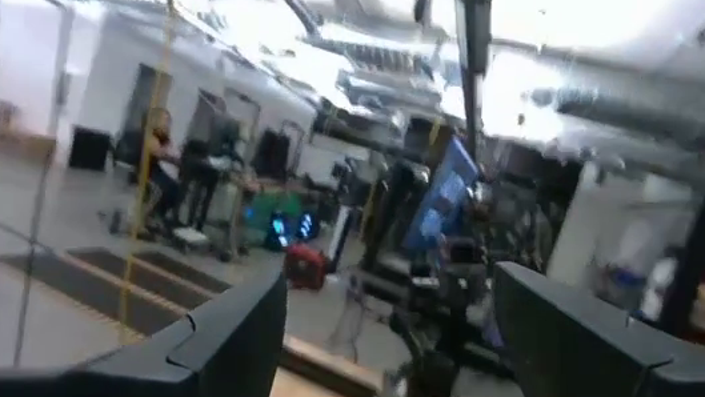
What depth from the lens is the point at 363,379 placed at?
1000 mm

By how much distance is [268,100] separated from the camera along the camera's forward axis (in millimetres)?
4916

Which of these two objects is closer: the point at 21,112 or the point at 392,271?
the point at 392,271

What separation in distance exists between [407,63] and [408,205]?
11.892 feet

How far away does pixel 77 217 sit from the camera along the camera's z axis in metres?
3.884

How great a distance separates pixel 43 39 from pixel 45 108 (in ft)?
2.366

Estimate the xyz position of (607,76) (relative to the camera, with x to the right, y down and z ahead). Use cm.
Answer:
(259.4, -124.0, 443.6)

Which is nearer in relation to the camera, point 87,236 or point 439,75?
point 87,236

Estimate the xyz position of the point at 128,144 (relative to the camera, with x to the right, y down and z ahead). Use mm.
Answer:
(-2582, -620, 4943)

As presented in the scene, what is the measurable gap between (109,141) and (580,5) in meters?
4.985

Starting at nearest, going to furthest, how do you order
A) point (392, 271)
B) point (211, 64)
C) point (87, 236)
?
point (392, 271), point (87, 236), point (211, 64)

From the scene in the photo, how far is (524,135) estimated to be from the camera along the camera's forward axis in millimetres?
4570

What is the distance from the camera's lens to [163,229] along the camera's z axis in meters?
4.224

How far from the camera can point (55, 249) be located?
10.063 feet

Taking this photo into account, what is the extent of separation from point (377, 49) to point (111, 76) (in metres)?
3.011

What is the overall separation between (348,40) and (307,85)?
695 millimetres

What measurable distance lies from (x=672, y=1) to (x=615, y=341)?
14.601 feet

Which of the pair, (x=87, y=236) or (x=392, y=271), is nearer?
(x=392, y=271)

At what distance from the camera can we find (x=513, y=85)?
4584 mm

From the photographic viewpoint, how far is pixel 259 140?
193.33 inches

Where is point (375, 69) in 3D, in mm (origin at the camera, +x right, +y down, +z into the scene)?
(263, -1499, 5101)

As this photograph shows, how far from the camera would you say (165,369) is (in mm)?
55

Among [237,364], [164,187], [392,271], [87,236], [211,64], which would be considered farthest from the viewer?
[211,64]
